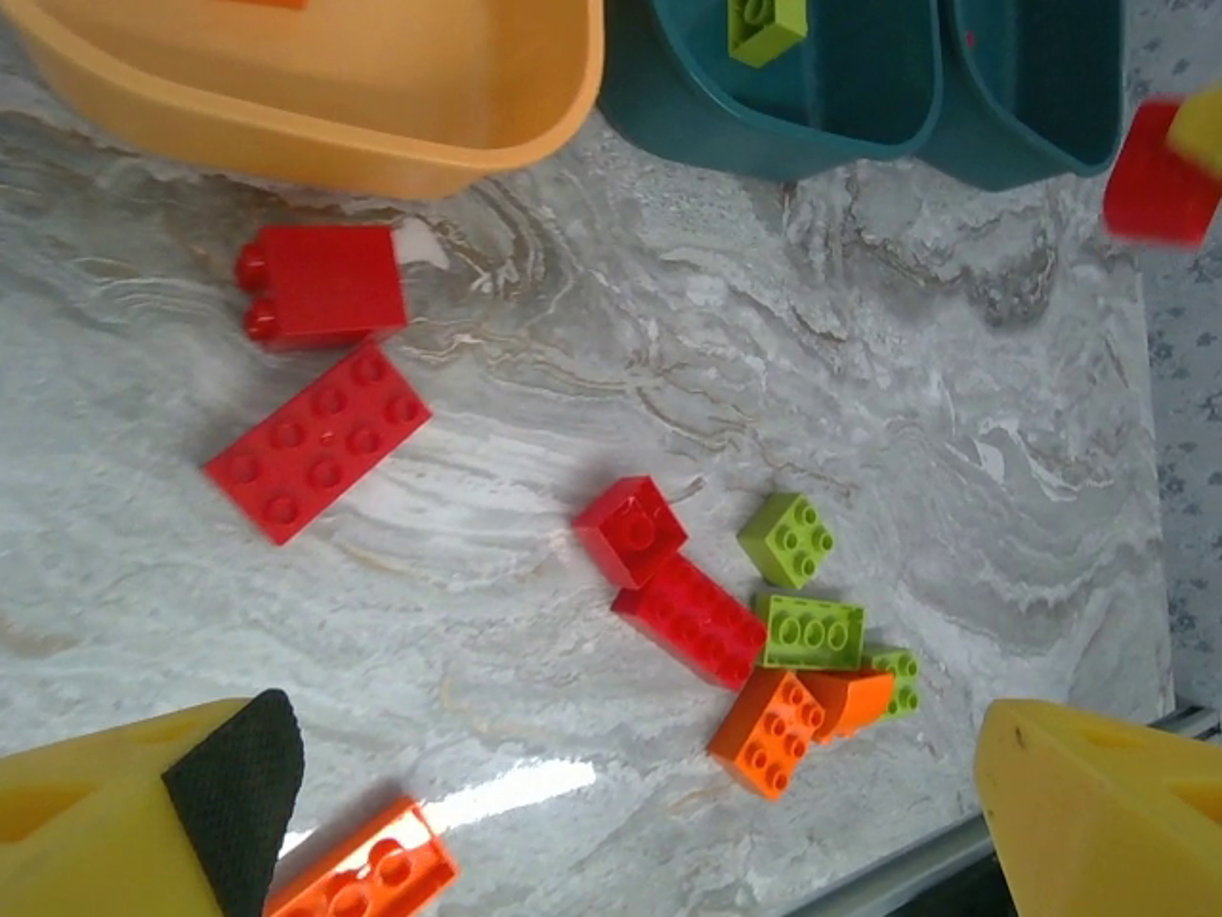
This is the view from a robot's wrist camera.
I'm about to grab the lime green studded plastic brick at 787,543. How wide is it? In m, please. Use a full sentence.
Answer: The span of the lime green studded plastic brick at 787,543 from edge to edge is 0.036 metres.
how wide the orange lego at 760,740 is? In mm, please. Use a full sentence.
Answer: The width of the orange lego at 760,740 is 37 millimetres.
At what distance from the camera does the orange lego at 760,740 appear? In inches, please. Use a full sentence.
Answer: The orange lego at 760,740 has a depth from the camera of 12.5 inches.
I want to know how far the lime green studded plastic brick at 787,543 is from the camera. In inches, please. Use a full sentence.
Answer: The lime green studded plastic brick at 787,543 sits 13.1 inches from the camera.
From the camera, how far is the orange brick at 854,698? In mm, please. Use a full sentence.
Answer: The distance from the camera to the orange brick at 854,698 is 335 millimetres.
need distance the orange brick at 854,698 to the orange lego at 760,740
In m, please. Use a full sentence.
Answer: The direct distance between the orange brick at 854,698 and the orange lego at 760,740 works out to 0.050 metres.
